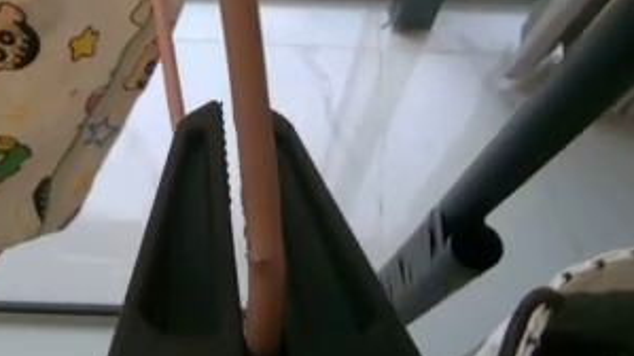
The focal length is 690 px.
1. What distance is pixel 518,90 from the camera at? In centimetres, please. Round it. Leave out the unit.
139
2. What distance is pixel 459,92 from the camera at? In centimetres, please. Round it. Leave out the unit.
136
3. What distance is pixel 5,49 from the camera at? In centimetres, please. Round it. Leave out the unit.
39
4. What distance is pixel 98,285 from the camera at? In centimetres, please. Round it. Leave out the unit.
118
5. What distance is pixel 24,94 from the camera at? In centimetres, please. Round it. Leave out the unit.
42
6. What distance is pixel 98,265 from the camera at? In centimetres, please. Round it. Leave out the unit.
119
